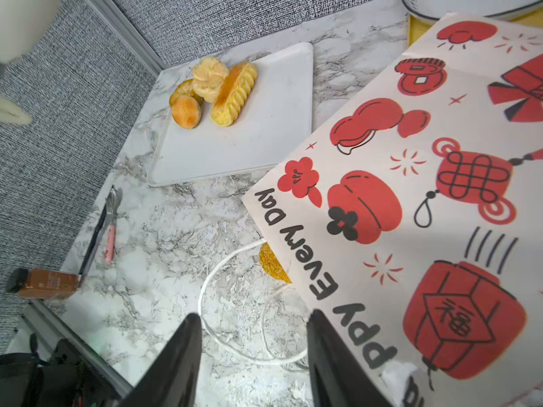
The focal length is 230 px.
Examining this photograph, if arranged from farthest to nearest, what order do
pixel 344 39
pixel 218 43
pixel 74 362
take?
pixel 218 43 > pixel 344 39 > pixel 74 362

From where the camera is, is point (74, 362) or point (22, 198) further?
point (22, 198)

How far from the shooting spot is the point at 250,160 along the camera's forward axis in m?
0.424

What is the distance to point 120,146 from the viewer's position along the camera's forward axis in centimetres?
67.5

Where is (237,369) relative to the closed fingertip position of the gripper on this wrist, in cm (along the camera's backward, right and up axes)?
(-19.5, -3.7, -14.8)

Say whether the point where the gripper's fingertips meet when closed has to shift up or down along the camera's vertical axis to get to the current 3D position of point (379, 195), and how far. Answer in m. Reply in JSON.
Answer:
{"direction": "up", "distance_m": 0.055}

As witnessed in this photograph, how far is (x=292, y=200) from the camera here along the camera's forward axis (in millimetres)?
223

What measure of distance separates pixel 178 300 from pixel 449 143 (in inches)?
15.35

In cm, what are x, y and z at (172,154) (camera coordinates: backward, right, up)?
(-53.7, -24.5, 11.2)

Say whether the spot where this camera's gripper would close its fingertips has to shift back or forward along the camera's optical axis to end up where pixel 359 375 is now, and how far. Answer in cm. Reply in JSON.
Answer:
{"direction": "back", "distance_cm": 2.9}

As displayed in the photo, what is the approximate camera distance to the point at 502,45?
20.0 cm

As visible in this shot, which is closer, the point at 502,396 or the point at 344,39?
the point at 502,396

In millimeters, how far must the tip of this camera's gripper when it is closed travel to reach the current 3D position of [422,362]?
117

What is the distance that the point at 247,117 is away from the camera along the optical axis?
47.8 cm

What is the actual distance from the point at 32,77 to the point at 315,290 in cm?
77.4

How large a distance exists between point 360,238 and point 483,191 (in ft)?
0.267

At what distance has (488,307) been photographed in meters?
0.146

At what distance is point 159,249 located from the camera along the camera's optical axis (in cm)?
42.8

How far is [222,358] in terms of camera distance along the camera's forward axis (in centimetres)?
30.3

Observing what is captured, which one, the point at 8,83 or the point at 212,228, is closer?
the point at 212,228

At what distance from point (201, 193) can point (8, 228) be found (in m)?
0.465

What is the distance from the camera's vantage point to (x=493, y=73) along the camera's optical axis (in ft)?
0.633

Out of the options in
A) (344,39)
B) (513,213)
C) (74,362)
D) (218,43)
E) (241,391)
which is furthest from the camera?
(218,43)

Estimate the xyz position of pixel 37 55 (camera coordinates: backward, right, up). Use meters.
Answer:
(-0.502, -0.577, 0.340)

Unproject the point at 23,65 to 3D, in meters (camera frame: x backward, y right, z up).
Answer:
(-0.482, -0.591, 0.306)

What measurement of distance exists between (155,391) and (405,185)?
0.196 metres

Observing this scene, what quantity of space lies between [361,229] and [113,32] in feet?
2.888
